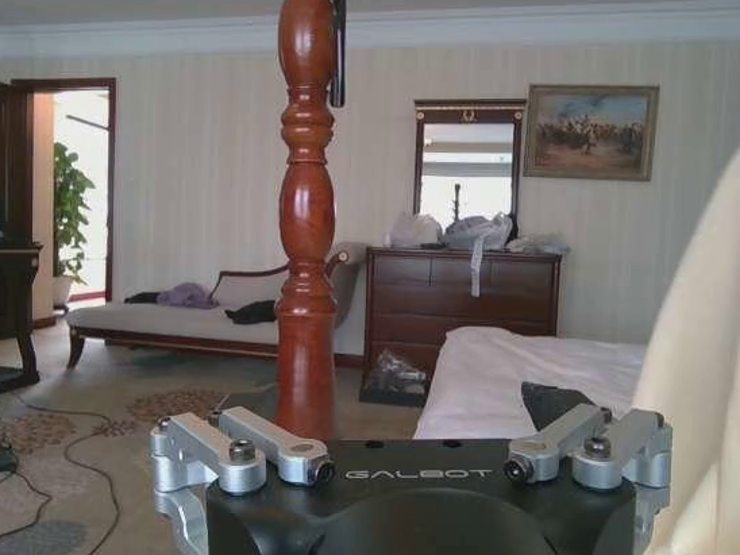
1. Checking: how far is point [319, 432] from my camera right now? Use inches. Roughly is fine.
roughly 29 inches
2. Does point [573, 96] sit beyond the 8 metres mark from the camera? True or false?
false
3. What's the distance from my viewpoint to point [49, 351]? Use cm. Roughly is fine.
roughly 391 centimetres
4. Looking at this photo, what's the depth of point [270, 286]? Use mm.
roughly 3825 millimetres
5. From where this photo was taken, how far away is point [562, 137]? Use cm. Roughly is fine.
roughly 353 centimetres
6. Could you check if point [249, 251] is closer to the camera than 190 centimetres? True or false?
false
